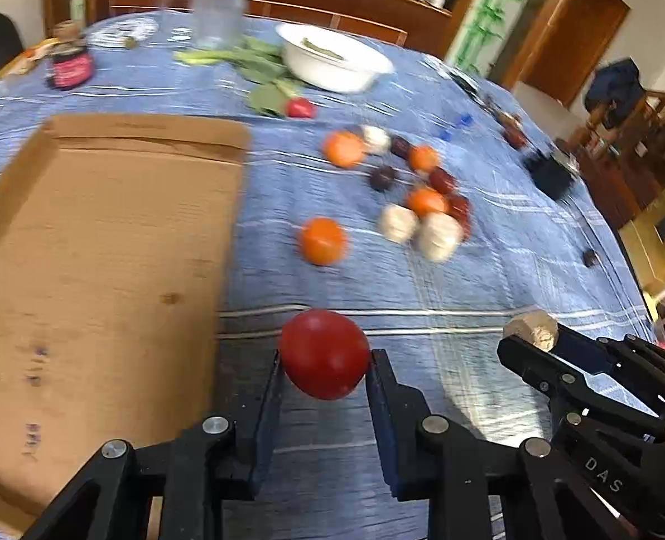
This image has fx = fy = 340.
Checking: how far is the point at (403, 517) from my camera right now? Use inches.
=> 6.2 inches.
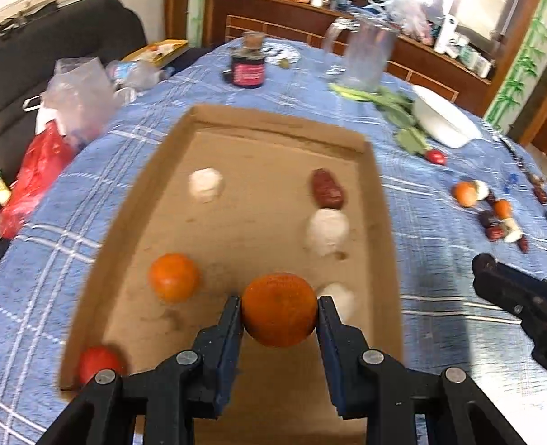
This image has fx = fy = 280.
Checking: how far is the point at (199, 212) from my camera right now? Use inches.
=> 9.2 inches.
